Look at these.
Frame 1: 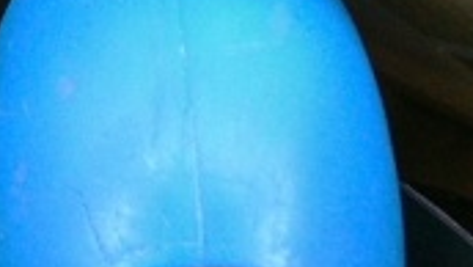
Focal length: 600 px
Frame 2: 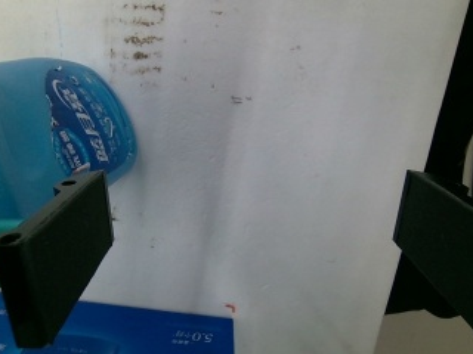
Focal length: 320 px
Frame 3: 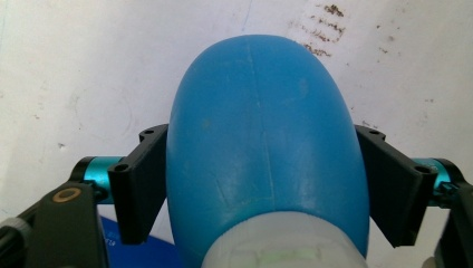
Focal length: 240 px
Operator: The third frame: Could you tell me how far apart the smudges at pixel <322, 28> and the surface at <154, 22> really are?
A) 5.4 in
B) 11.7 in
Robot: A
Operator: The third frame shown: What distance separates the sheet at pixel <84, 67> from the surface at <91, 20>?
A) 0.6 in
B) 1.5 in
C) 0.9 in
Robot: B
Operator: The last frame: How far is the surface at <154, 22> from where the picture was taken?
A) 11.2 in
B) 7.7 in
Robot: B
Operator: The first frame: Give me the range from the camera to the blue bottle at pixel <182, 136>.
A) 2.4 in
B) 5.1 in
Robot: A
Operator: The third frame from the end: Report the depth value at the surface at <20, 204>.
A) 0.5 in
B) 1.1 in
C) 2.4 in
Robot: C
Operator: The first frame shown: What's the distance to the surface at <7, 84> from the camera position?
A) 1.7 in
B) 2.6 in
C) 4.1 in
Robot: B
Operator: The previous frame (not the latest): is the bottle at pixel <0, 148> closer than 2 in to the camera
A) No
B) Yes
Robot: A
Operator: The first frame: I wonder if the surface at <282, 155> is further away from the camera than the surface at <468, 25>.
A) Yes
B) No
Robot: B
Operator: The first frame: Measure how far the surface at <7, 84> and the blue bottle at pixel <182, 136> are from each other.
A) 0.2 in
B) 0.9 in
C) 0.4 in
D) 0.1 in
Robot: B
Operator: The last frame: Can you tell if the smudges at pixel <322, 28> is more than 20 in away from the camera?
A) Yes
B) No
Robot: B
